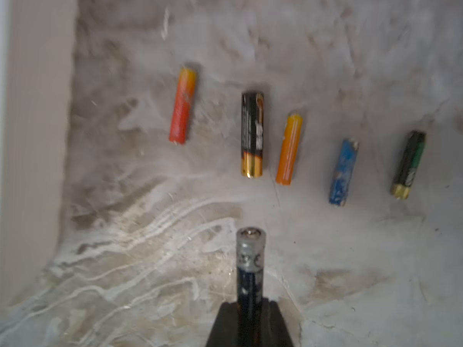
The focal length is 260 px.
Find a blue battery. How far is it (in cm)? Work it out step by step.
Location: (349, 149)
Edges: (335, 205), (351, 139)
Span in pixels = √((351 − 335)² + (205 − 139)²) = 68 px
True span ≈ 4.2 cm
Distance = focal length × true span ÷ span in pixels = 260 × 4.2 ÷ 68 = 16.1 cm
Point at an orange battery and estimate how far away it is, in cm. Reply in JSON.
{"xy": [292, 131], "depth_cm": 16.4}
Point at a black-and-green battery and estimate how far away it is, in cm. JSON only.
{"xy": [416, 142], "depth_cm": 17.0}
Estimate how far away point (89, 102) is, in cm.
16.1
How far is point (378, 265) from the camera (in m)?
0.191
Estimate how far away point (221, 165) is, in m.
0.174
